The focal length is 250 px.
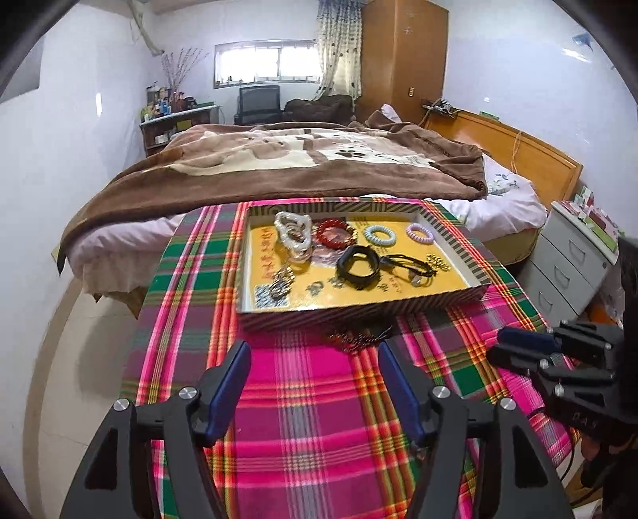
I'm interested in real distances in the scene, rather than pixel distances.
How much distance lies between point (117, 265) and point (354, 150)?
1065 millimetres

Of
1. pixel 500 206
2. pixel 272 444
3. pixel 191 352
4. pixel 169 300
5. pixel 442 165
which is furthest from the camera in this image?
pixel 442 165

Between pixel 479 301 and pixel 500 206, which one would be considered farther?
pixel 500 206

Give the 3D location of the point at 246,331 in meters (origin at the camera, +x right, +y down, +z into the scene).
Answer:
(-0.073, 0.056, 0.247)

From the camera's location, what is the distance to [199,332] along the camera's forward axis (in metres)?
0.244

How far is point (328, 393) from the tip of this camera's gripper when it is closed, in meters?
0.102

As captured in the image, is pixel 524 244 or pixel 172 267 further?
pixel 524 244

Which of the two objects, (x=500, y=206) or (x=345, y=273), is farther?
(x=500, y=206)

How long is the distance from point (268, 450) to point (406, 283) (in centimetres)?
25.8

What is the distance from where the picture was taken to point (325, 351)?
23.9 cm

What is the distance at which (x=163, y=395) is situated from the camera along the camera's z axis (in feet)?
0.605

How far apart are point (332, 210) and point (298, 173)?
1.213 ft

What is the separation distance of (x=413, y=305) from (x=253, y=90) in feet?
8.635

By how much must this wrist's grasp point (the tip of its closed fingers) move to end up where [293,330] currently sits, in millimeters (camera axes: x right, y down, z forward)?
(-24, 20, 126)

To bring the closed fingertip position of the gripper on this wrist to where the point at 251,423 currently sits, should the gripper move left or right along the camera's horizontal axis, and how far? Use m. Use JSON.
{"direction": "left", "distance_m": 0.056}

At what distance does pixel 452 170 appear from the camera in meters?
0.967

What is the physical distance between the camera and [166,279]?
30.0 centimetres

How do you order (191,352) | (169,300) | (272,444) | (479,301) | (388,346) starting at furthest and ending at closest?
(479,301)
(169,300)
(191,352)
(272,444)
(388,346)

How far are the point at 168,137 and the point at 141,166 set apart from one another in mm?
1660

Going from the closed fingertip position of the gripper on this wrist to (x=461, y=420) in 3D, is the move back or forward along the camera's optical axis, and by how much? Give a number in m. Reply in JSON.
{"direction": "back", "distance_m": 0.073}

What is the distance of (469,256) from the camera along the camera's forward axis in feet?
1.047

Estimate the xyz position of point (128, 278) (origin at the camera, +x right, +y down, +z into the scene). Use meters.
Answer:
(-0.461, -0.003, 0.475)

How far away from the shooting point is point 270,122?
2097mm

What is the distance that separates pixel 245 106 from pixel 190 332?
2562mm

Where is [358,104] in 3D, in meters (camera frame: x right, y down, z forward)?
(0.452, -1.860, 2.109)

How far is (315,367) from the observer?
226 millimetres

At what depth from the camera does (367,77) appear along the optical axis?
1.793 meters
